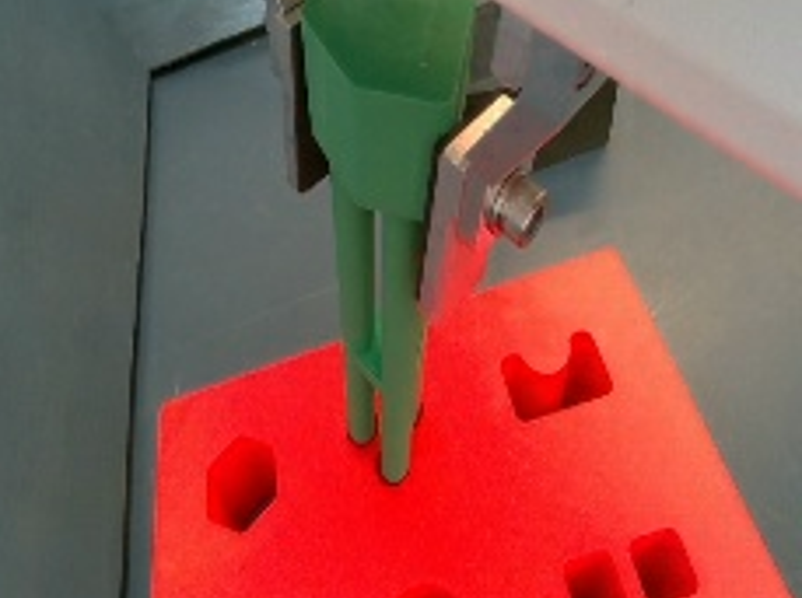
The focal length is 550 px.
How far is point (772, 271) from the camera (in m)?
0.294
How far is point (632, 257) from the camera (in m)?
0.317
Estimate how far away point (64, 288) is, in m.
0.340
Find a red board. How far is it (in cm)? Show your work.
Location: (565, 508)
Opposite edges: (159, 514), (744, 514)
Apparent size = 744 - 159 = 585 px
Actual size ~ 23.3 cm
Distance = focal length * actual size / apparent size = 550 * 23.3 / 585 = 21.9 cm
